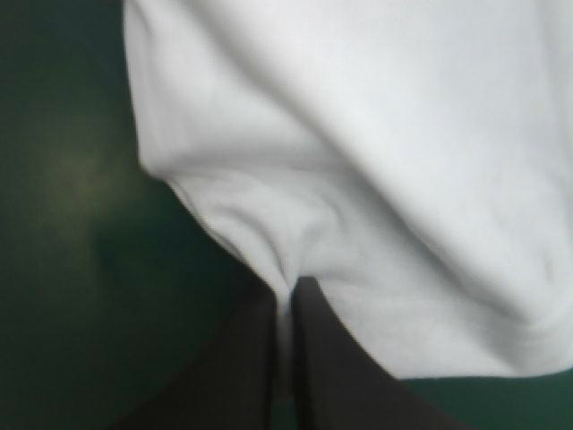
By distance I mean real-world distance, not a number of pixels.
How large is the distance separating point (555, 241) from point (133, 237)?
115mm

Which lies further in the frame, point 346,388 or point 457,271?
point 457,271

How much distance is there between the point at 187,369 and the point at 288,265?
40mm

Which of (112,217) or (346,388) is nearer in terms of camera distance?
(346,388)

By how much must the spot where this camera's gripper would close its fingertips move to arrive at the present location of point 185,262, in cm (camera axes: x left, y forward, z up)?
(2.9, 0.3, 1.2)

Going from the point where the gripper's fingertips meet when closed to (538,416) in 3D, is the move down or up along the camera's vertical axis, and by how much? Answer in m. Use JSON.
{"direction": "down", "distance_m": 0.039}

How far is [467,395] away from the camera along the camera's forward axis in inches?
5.42

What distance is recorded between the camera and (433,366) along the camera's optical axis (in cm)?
12.5

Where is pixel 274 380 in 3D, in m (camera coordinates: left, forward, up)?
(0.002, 0.106, -0.045)

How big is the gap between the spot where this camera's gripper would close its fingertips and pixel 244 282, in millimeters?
15

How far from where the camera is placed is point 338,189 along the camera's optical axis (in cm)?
11.3

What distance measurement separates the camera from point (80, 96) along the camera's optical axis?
0.363ft

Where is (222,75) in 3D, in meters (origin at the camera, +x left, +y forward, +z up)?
(0.014, 0.101, 0.027)

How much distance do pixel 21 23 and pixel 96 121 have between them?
0.090 feet

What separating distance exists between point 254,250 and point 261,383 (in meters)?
0.04

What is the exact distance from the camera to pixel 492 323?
12.4 cm

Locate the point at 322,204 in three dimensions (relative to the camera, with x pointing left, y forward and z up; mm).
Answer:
(-10, 114, -3)

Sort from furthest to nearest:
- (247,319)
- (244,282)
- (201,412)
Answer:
(244,282), (247,319), (201,412)

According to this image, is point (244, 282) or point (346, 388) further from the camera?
point (244, 282)

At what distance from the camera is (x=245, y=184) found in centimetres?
10.9

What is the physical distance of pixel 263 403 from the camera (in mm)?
69

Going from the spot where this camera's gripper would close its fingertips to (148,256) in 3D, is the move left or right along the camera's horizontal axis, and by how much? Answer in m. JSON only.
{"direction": "left", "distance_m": 0.039}

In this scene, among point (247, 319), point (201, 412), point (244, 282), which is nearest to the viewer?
point (201, 412)

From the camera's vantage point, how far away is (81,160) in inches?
4.53

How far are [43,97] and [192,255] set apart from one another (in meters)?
0.06

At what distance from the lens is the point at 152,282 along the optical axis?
0.12 m

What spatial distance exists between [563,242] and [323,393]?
91 millimetres
